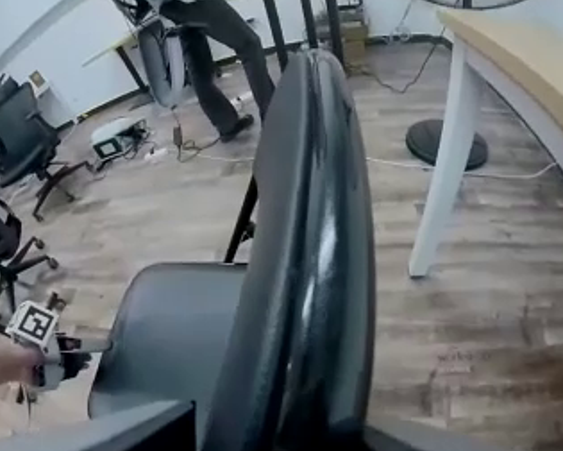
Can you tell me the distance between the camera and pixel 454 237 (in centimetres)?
96.8

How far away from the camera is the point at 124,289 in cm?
110.7

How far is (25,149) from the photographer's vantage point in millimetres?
1647

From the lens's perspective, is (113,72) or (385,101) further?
(113,72)

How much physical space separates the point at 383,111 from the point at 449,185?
1.21m

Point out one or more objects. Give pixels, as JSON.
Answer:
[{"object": "backrest", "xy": [294, 305]}]

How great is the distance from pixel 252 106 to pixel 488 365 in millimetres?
2058

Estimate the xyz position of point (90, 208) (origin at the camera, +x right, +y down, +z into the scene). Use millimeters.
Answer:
(-1331, -163, 1649)

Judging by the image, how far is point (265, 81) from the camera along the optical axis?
1.48m

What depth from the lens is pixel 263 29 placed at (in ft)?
8.57

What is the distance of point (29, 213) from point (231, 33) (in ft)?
7.75

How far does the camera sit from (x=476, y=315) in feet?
2.50

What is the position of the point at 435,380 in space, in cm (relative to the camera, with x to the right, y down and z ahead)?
(46.8, 43.5, 66.6)

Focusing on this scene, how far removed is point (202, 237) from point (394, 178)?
91.8 cm

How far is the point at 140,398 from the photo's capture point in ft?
1.28

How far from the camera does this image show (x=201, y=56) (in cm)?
139.4

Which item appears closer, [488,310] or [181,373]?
[181,373]

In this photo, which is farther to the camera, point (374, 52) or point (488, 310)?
point (374, 52)
